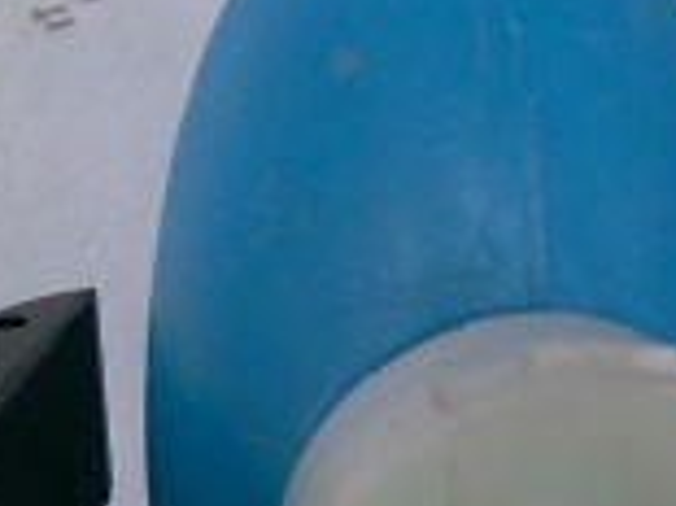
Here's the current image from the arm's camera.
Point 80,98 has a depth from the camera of 22 cm.
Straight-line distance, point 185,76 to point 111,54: 2 cm.
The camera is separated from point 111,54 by 22 cm.
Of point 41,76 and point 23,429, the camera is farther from point 41,76.
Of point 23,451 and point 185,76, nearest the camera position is point 23,451.
